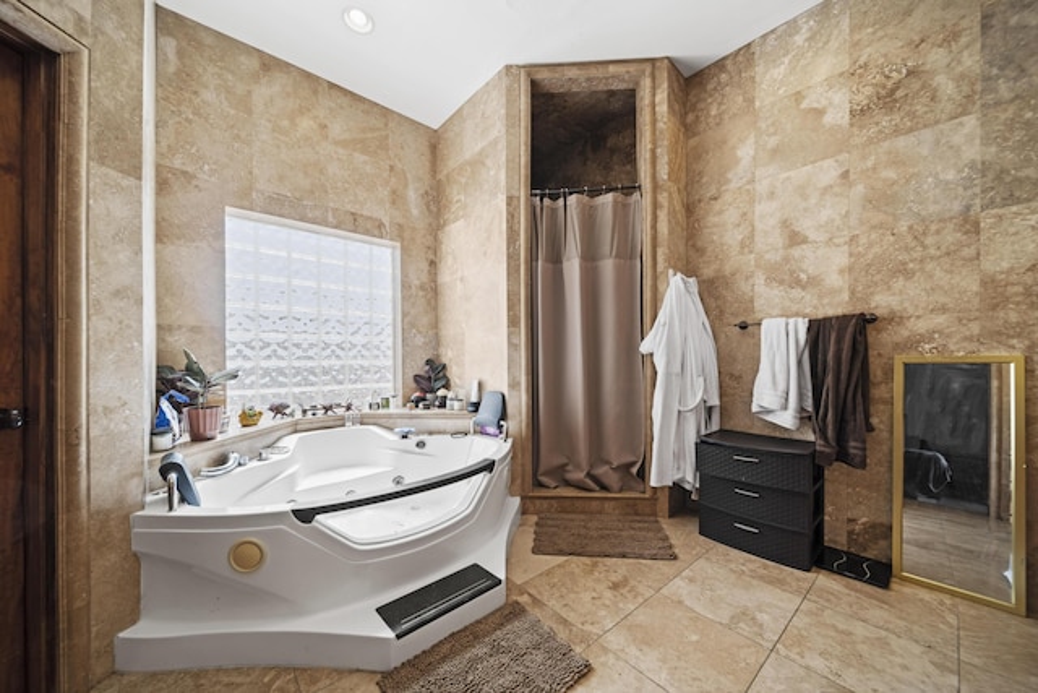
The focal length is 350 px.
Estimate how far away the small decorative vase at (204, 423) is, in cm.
177.6
